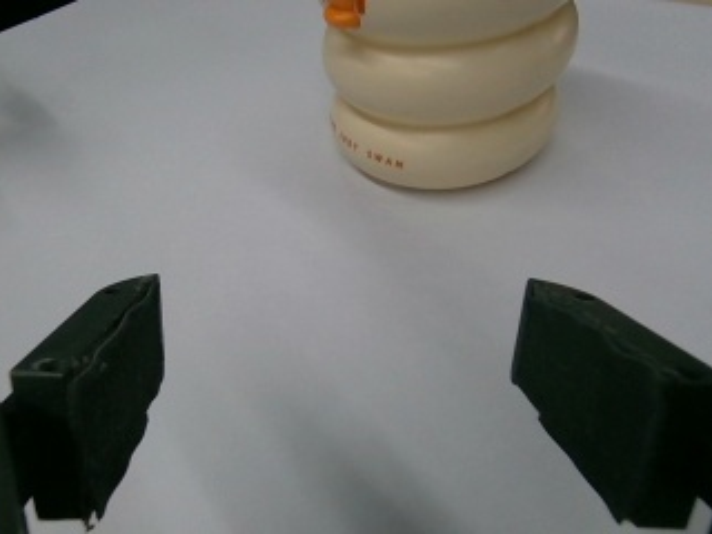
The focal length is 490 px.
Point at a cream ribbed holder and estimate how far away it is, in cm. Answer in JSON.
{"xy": [443, 67], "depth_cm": 17.1}
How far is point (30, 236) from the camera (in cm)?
25.4
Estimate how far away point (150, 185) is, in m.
0.262
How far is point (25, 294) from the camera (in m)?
0.225
